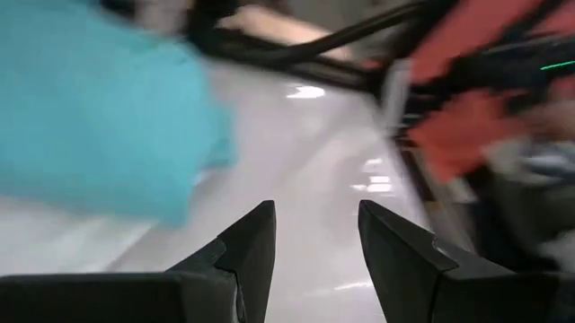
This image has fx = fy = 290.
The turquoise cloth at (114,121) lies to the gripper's left.
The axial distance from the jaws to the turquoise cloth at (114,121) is 15.3cm.
